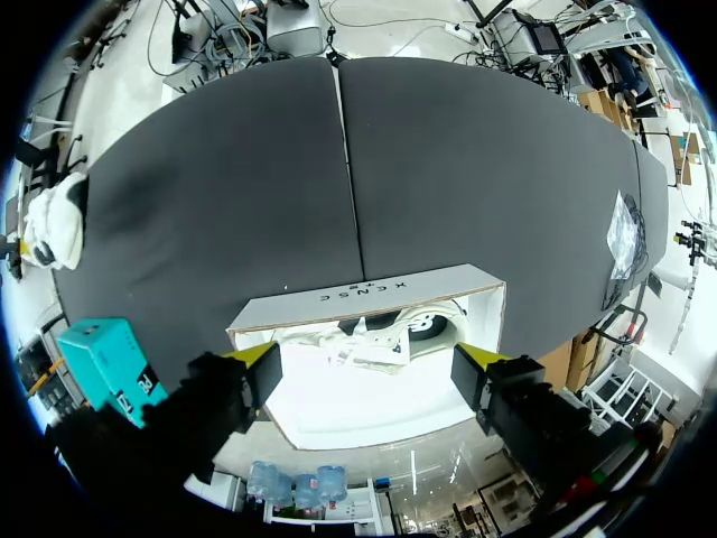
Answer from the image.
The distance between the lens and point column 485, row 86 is 11.8 in.
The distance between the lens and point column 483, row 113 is 12.4 in.
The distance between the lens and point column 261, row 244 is 13.2 in.
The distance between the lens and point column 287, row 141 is 11.9 in.
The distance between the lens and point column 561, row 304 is 17.3 in.
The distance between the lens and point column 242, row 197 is 12.4 in.
